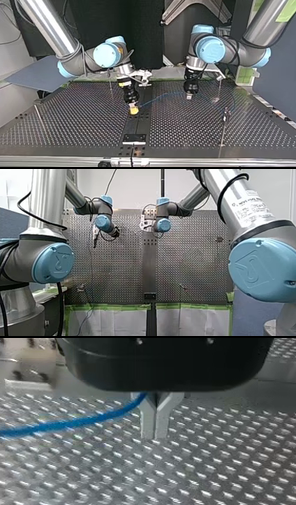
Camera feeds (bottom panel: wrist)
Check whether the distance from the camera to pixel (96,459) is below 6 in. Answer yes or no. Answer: no
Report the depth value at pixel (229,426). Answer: approximately 14.4 in
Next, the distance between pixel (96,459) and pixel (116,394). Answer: approximately 4.1 in
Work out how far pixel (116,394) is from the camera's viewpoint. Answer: approximately 15.1 in
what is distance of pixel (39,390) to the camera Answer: approximately 14.5 in
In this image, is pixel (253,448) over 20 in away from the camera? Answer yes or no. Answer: no
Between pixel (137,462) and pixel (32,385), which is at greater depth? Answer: pixel (32,385)
